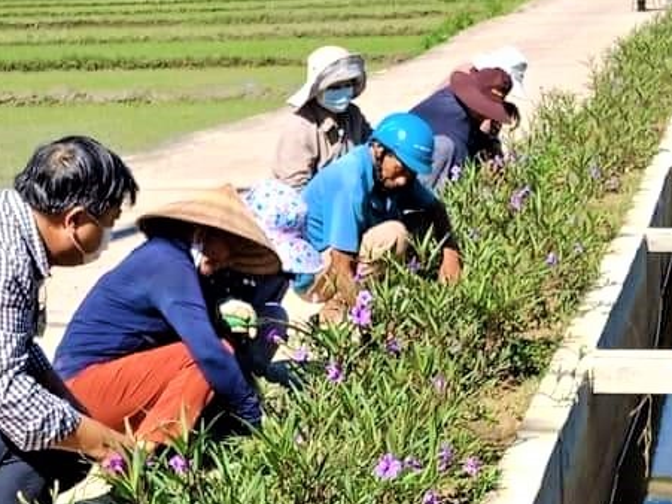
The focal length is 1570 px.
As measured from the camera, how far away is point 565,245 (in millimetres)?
6035

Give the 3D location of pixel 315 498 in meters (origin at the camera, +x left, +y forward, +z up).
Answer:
(0.04, 3.32, -0.52)

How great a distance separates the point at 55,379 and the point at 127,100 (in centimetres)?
1376

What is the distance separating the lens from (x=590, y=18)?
76.9 ft

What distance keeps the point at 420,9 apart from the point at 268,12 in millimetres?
2585

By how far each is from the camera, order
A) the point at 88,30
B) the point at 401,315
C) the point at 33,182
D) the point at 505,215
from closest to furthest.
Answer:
the point at 33,182 → the point at 401,315 → the point at 505,215 → the point at 88,30

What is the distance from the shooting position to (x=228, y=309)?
442 centimetres

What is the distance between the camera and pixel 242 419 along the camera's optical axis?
13.2 feet

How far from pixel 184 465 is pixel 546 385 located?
6.35ft

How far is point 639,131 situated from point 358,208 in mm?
4957

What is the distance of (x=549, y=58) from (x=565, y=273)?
1196 centimetres

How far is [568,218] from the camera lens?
635 centimetres

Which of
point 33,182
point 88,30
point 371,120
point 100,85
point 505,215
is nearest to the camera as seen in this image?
point 33,182

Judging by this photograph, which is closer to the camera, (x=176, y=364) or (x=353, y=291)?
(x=176, y=364)

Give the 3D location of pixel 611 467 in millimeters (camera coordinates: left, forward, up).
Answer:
(-1064, 6005, -831)

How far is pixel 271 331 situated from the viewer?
4.83m

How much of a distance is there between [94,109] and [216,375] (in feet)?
42.7

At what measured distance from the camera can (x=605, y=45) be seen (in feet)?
60.8

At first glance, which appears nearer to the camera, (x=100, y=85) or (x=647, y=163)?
(x=647, y=163)

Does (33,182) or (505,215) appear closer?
(33,182)

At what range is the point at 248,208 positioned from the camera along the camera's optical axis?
16.1 feet

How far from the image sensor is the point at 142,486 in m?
3.02

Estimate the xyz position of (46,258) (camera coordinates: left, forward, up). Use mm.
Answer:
(666, 3638, -16)
